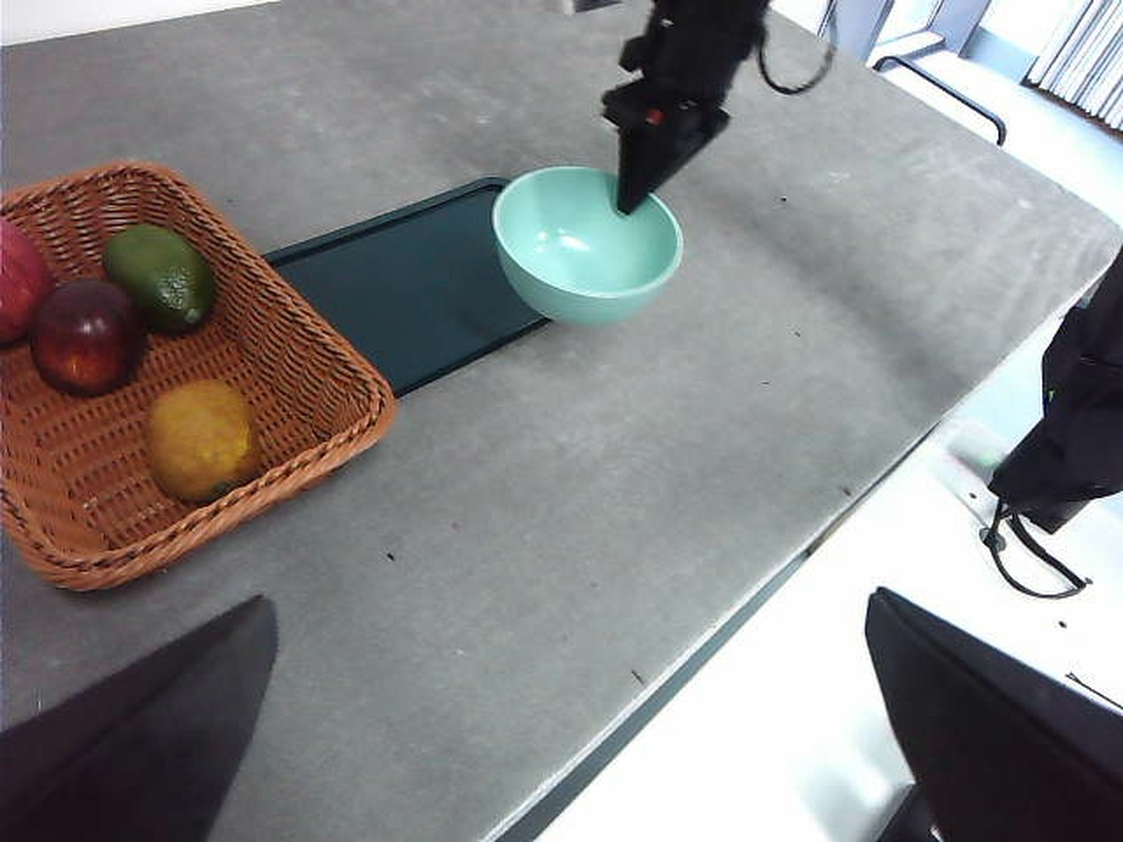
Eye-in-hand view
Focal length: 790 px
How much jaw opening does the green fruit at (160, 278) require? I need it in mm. Best guess: 48 millimeters.
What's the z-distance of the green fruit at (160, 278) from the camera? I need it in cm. Approximately 49 centimeters.
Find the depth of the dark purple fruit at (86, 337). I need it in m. Roughly 0.45 meters from the viewpoint.
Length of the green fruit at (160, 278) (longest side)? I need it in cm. Maybe 7 centimeters.
